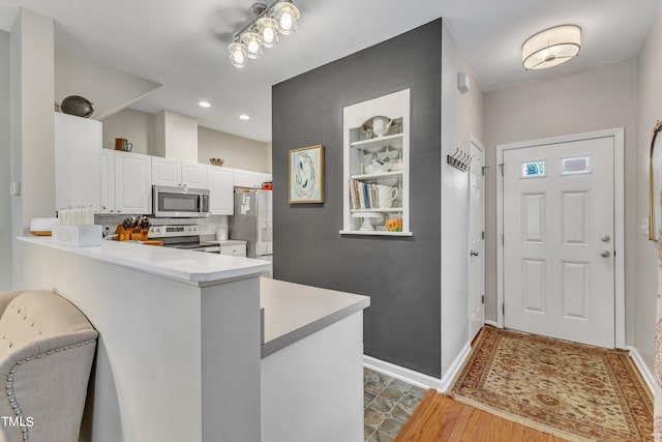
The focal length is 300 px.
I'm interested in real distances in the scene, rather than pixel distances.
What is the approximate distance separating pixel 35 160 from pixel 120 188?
128 centimetres

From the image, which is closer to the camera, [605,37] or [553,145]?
[605,37]

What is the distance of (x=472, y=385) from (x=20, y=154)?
3549 mm

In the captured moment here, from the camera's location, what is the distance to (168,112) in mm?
3871

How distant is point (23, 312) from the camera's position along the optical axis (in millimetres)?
1283

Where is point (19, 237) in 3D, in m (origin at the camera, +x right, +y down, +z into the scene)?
(-1.93, 0.10, 1.83)

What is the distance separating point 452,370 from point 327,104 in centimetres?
236

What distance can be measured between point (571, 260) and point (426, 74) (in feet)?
7.50

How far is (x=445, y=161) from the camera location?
6.81 feet

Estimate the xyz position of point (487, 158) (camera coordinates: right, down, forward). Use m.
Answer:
(1.73, -0.69, 3.26)

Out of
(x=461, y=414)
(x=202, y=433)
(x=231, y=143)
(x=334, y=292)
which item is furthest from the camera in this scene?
(x=231, y=143)

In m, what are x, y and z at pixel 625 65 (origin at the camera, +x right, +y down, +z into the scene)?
(2.56, -1.35, 2.57)

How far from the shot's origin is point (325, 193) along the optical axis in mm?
2607

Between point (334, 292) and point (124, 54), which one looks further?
point (124, 54)

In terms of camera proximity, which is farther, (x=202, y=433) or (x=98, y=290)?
(x=98, y=290)

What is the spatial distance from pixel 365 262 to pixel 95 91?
3.03 m

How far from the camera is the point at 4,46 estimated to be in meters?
2.25

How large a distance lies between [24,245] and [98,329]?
1474 mm

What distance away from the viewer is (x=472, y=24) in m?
2.10

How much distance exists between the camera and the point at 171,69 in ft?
9.21

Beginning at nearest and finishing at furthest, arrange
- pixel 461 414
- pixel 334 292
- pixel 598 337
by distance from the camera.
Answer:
pixel 334 292 < pixel 461 414 < pixel 598 337

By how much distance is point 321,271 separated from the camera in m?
2.66

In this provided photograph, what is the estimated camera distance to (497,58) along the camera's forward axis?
8.39 feet
